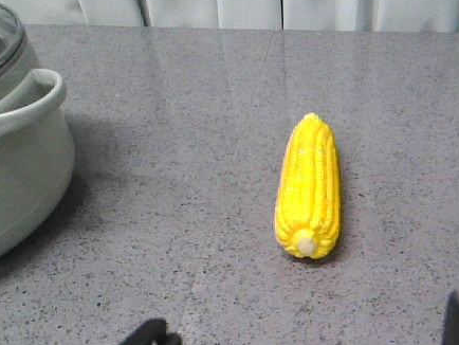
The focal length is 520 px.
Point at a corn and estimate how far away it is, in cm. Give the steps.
Pixel: (309, 186)
Endpoints: (278, 186), (341, 186)
Apparent size = 341 - 278 = 63 px
Physical size ≈ 5.2 cm
Distance = focal length · physical size / apparent size = 520 · 5.2 / 63 = 42.9 cm
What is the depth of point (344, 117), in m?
0.555
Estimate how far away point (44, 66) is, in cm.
65.7
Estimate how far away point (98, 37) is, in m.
0.720
